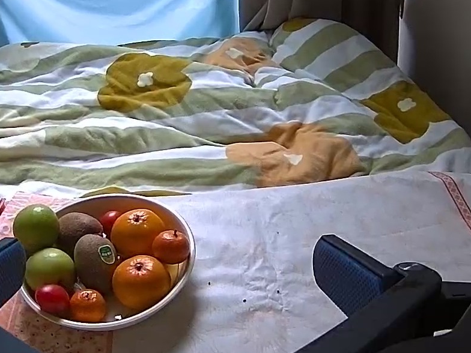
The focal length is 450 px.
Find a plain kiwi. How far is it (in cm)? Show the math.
Pixel: (97, 260)
Edge pixels: (73, 257), (115, 269)
Size in pixels = sqrt((115 - 73)^2 + (269 - 257)^2) = 44 px
True size: about 4.6 cm
Distance from the camera = focal length * true size / size in pixels = 450 * 4.6 / 44 = 47.0 cm
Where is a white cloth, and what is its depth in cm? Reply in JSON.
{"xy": [250, 301], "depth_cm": 43.7}
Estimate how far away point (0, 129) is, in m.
1.130
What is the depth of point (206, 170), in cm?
90.1
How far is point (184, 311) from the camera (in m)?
0.436
